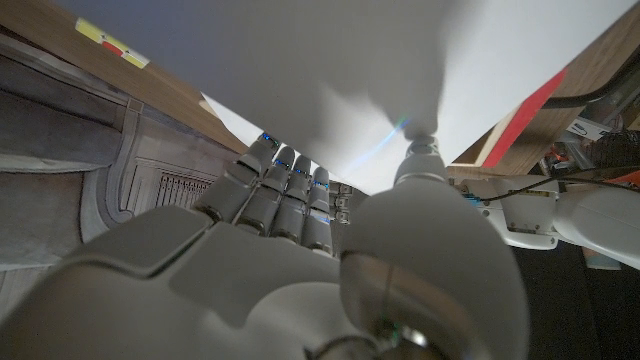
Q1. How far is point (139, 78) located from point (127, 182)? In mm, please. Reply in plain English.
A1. That's roughly 224mm.

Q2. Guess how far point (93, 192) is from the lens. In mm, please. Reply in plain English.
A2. Looks like 454mm.

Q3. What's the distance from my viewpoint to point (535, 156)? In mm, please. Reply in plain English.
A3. 348mm, roughly.

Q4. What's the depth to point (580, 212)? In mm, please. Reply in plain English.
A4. Roughly 278mm from the viewpoint.

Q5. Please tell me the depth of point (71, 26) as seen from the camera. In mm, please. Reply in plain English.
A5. 318mm, roughly.

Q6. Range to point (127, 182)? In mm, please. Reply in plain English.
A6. Around 503mm.

